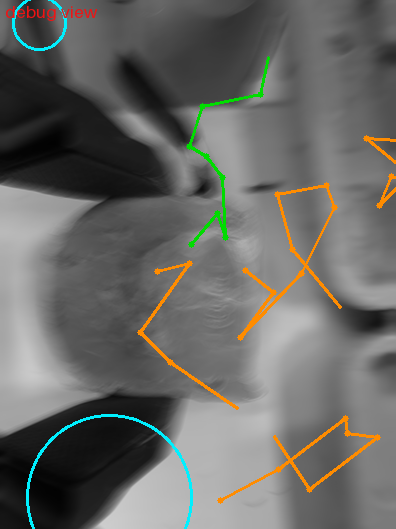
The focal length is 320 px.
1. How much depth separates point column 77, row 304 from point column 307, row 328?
2.1 centimeters
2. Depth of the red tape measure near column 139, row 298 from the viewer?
8.5 centimeters
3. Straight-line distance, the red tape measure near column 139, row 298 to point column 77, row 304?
1.7 centimeters
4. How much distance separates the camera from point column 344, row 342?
10.5 centimeters
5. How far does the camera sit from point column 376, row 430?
10.2 centimeters
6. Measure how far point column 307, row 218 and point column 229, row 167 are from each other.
3.0 centimeters
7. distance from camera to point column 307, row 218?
10.0 centimeters
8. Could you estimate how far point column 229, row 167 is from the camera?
10.6 centimeters
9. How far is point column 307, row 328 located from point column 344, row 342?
1.2 centimeters
